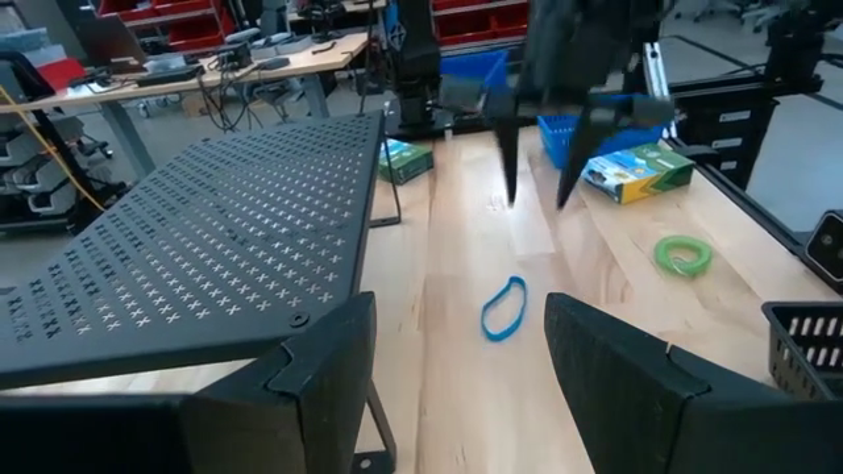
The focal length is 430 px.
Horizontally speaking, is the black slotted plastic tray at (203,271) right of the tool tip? No.
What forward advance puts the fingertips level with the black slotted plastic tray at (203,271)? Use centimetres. 12.7 centimetres.
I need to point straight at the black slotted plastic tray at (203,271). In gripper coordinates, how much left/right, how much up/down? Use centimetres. Left by 13.9 centimetres, then down by 4.5 centimetres.
